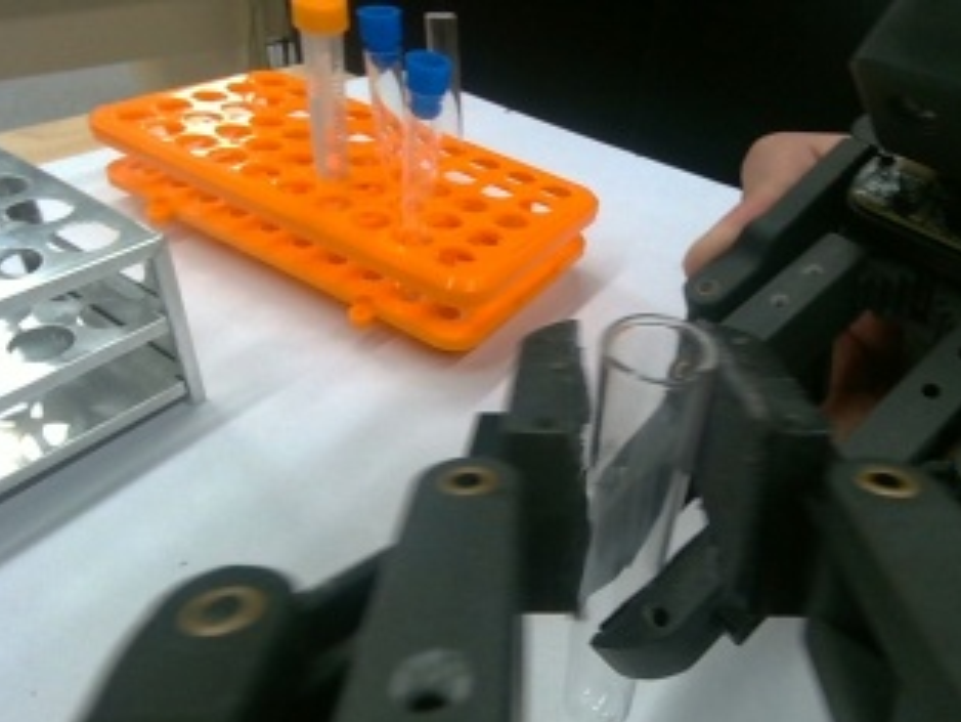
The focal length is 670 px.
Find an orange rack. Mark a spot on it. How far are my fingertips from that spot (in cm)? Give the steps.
Where the fingertips would meet: at (626, 380), depth ≈ 11.2 cm
Orange rack: at (216, 167), depth ≈ 31.1 cm
Forward = object depth - fingertip depth = 31.1 - 11.2 = 19.9 cm
Right of the fingertips ≈ -17.5 cm
Down from the fingertips ≈ -9.7 cm
Distance = √(forward² + right² + down²) = √(19.9² + (-17.5)² + (-9.7)²) = 28.2 cm
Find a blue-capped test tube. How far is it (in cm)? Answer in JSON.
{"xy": [425, 62], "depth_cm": 23.9}
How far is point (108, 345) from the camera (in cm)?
22.1
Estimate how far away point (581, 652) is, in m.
0.113
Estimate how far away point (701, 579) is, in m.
0.103
